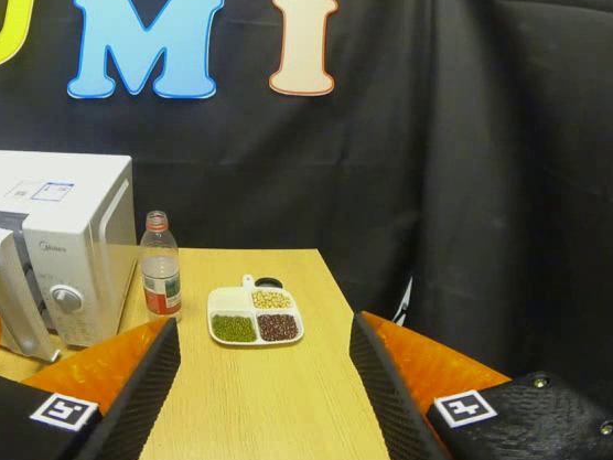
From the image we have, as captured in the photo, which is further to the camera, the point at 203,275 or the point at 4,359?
the point at 203,275

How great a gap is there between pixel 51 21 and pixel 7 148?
36.9cm

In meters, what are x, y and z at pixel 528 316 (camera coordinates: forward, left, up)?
(0.667, -0.501, -0.239)

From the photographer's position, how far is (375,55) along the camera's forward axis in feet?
2.579

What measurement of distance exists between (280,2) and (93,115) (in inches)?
21.35

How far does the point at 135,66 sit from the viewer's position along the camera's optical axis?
644 mm

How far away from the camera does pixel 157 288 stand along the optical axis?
0.494m

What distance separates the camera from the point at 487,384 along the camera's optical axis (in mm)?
94

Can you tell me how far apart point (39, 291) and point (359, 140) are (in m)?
0.790

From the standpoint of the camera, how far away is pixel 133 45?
0.619m

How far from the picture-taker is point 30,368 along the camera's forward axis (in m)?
0.352

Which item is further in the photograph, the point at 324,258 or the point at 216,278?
the point at 324,258

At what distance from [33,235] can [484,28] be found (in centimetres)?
93.4

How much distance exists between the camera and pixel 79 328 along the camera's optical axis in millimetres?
393

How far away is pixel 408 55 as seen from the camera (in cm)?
79.0

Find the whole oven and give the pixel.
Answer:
[19, 244]

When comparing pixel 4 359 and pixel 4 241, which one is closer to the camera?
pixel 4 241

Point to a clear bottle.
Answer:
(160, 267)

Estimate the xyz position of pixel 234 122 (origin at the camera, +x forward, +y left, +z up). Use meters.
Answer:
(0.777, 0.167, 0.281)
